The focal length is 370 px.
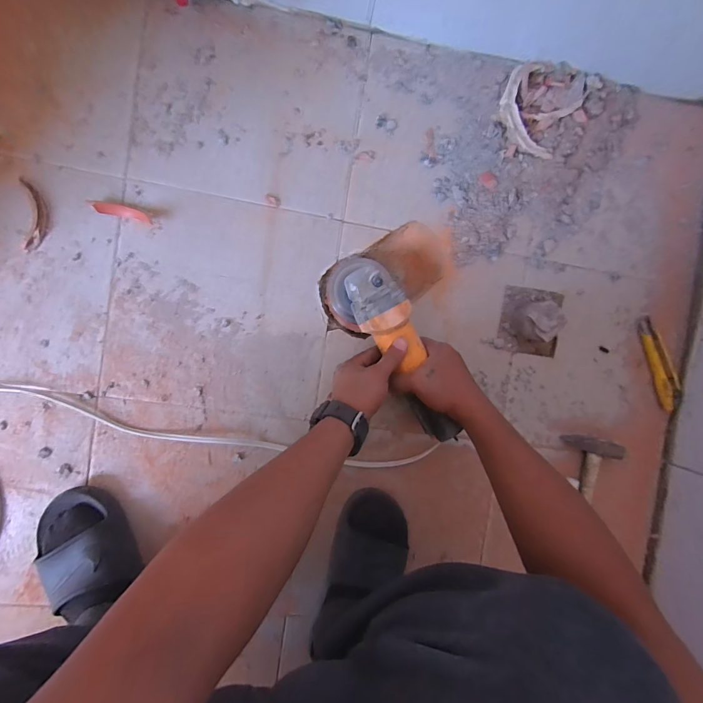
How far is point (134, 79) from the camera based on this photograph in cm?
49.7

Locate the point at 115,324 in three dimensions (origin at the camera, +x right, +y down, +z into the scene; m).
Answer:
(-0.327, -0.038, 0.507)

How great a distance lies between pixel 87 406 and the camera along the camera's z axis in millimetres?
507

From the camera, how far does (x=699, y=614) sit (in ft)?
1.859

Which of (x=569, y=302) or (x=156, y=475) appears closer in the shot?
(x=156, y=475)

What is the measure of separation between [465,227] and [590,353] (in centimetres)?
30.1

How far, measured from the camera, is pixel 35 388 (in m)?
0.497

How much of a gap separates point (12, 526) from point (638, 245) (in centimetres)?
105.4

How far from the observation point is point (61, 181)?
490 millimetres

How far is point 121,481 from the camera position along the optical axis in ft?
1.695

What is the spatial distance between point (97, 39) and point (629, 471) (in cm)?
105.8

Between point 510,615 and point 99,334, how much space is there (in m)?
0.558

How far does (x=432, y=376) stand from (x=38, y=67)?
2.128ft

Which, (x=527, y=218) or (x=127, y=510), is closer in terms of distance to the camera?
(x=127, y=510)

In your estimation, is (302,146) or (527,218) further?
(527,218)

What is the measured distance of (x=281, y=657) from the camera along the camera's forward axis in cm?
56.7

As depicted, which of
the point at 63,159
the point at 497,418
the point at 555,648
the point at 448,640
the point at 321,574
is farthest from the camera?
the point at 321,574

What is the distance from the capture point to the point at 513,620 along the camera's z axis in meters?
0.228

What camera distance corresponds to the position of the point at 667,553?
0.617m

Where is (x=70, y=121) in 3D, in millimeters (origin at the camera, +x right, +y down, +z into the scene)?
(-372, -305, 486)

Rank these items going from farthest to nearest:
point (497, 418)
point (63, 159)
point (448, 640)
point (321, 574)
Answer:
point (321, 574) → point (63, 159) → point (497, 418) → point (448, 640)

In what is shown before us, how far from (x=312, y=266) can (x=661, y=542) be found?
74.6 cm

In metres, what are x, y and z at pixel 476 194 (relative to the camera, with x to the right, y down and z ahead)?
(0.192, -0.242, 0.565)
